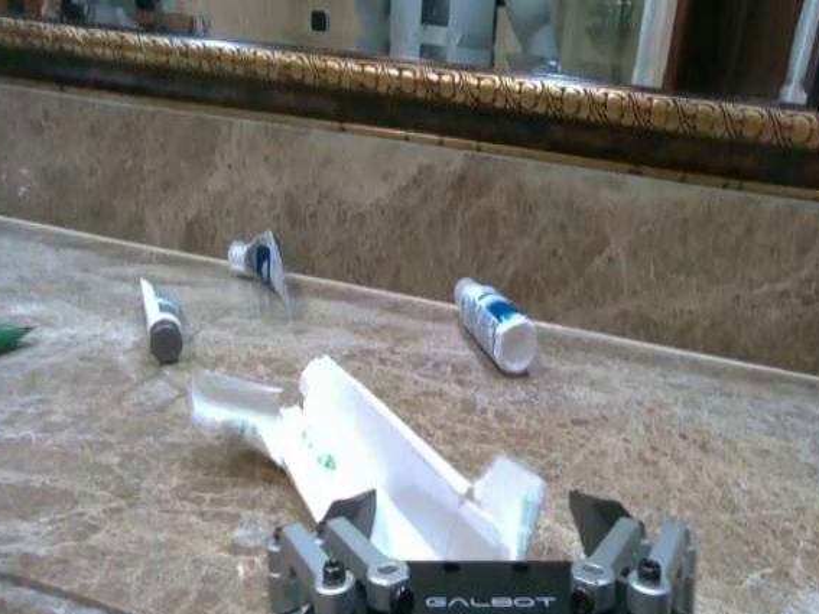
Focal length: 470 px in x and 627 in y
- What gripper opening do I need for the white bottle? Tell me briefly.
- 4.3 centimeters
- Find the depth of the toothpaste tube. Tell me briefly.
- 34.5 centimeters or so.
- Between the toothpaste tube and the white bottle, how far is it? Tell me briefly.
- About 25.3 centimeters.
